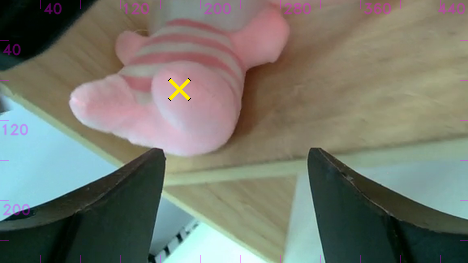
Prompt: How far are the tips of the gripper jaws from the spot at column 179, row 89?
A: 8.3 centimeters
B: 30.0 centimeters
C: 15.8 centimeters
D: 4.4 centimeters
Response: D

